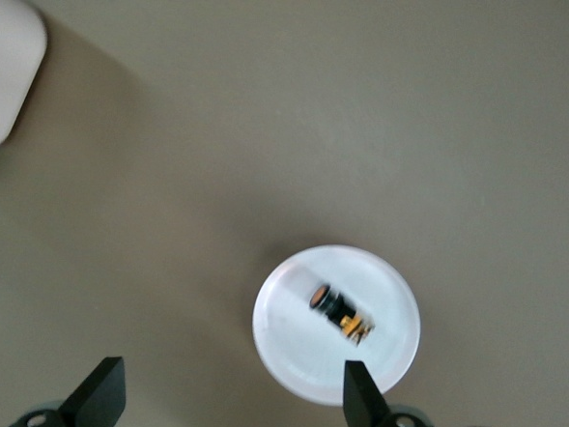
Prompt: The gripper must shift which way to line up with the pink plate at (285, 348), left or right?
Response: My answer: right.

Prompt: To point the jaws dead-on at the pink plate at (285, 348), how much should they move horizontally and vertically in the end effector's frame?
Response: Shift 4.1 cm to the right and 10.9 cm down.

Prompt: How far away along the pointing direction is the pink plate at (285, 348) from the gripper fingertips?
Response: 27.0 cm ahead.

